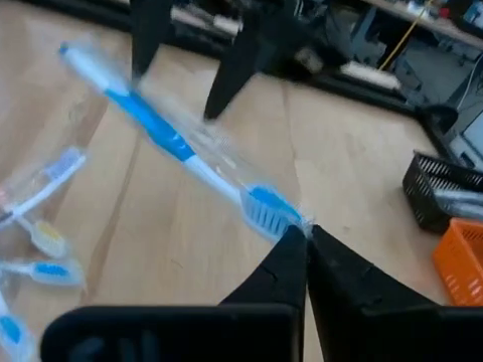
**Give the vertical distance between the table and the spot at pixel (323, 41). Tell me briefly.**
Relative to the table, the height of the spot at pixel (323, 41) is 19.2 cm.

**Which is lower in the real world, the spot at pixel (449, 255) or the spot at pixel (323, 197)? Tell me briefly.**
The one that's lower is the spot at pixel (323, 197).

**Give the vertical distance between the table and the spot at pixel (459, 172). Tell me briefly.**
Relative to the table, the height of the spot at pixel (459, 172) is 4.4 cm.

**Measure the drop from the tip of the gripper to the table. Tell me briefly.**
To bring its tips level with the table, the hand must descend 17.6 cm.

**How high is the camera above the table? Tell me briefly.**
The lens's height over the table is 25.8 cm.

